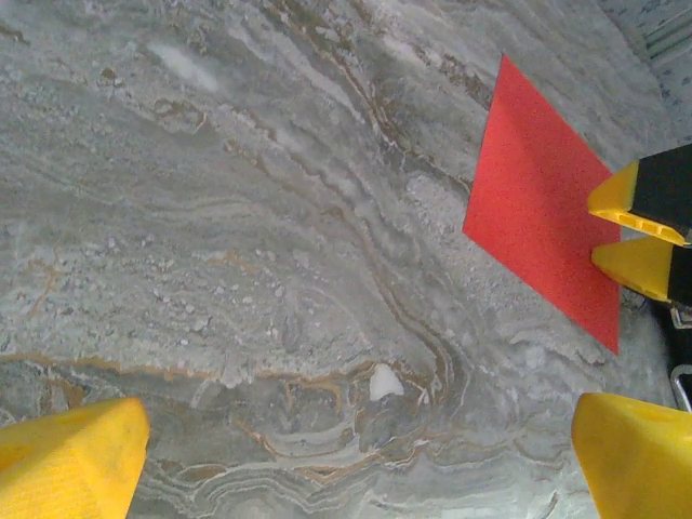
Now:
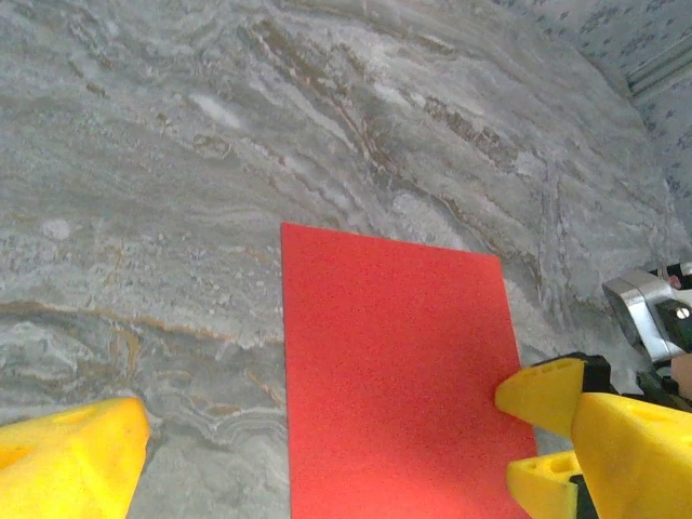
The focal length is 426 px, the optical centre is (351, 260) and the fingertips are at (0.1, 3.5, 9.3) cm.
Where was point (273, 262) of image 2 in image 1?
[263, 270]
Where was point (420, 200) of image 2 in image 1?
[437, 183]
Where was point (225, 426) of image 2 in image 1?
[205, 494]
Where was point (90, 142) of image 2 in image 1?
[2, 109]
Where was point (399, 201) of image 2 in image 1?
[414, 185]
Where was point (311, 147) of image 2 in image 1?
[309, 117]
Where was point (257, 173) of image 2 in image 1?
[242, 152]
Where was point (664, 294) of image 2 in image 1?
out of view
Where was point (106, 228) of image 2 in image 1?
[31, 235]
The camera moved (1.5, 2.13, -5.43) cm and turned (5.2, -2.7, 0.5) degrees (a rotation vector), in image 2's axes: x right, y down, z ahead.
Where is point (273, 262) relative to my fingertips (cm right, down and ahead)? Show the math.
Same point in image 1: (263, 270)
Lens distortion: small
Without the rotation = (263, 270) rotated by (-5.2, 2.7, -0.5) degrees = (284, 309)
Disparity in y = 309 - 262 = 47 px
Pixels from centre = 309 - 260 = 49 px
Depth = (focal length × move down - pixels from centre × move ahead) / disparity = (426 × 2.13 - 49 × (-5.43)) / 47 = (907.38 - (-266.07)) / 47 = 1173.45 / 47 = 25.0 cm
Right of the camera = (x - centre x) × depth / focal length = (273 - 351) × 25.0 / 426 = -4.6 cm
Down from the camera = (y - centre y) × depth / focal length = (262 - 260) × 25.0 / 426 = 0.1 cm
From the fingertips = (right, down, depth) - fingertips = (-4.6, 0.1, 25.0) - (0.1, 3.5, 9.3) = (-4.7, -3.4, 15.7) cm
Between the fingers? no
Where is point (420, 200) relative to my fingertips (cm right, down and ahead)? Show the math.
Same point in image 1: (437, 183)
Lens distortion: small
Without the rotation = (437, 183) rotated by (-5.2, 2.7, -0.5) degrees = (456, 221)
Disparity in x = 456 - 420 = 36 px
Pixels from centre = 456 - 351 = 105 px
Depth = (focal length × move right - pixels from centre × move ahead) / disparity = (426 × 1.5 - 105 × (-5.43)) / 36 = (639 - (-570.15)) / 36 = 1209.15 / 36 = 33.6 cm
Right of the camera = (x - centre x) × depth / focal length = (420 - 351) × 33.6 / 426 = 5.4 cm
Down from the camera = (y - centre y) × depth / focal length = (200 - 260) × 33.6 / 426 = -4.7 cm
From the fingertips = (right, down, depth) - fingertips = (5.4, -4.7, 33.6) - (0.1, 3.5, 9.3) = (5.3, -8.2, 24.3) cm
Between the fingers? no
